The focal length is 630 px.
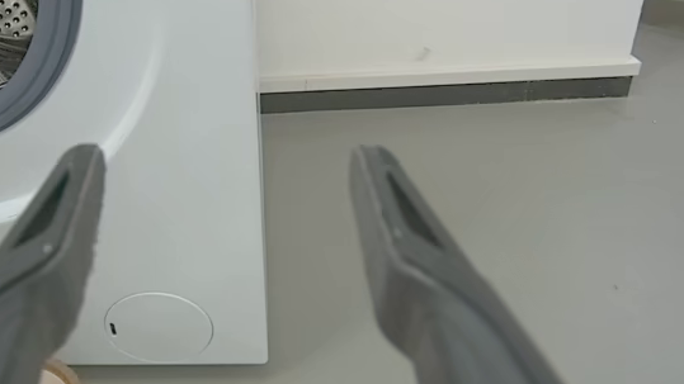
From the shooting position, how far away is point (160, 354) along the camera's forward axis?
2.218 feet

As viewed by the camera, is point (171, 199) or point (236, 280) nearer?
point (171, 199)

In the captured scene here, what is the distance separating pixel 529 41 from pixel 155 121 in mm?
848

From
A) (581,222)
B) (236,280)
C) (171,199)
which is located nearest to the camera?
(171,199)

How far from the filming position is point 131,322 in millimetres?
641

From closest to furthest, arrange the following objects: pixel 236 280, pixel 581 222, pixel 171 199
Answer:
pixel 171 199, pixel 236 280, pixel 581 222

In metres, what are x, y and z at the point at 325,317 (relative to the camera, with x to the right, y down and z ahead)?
(-0.025, 0.153, 0.801)

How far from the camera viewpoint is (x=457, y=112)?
1.201 metres

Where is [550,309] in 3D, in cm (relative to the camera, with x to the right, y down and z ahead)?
(24.3, 13.9, 83.5)

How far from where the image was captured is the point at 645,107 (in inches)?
48.37

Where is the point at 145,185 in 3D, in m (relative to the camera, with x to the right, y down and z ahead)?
(-0.173, -0.005, 0.534)

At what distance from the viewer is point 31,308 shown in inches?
3.08

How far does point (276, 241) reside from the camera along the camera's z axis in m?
0.907

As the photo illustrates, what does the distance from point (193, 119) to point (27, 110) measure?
0.149 metres

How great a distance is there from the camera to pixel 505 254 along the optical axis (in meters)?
0.912

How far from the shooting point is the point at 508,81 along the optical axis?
1.198 m

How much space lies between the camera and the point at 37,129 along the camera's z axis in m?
0.507

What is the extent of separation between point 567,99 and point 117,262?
0.942 m

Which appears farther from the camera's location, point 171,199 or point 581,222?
point 581,222

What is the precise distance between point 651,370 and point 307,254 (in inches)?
16.14

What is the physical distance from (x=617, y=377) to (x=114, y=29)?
0.644 m

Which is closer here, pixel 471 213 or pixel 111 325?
pixel 111 325

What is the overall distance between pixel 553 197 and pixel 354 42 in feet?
1.333
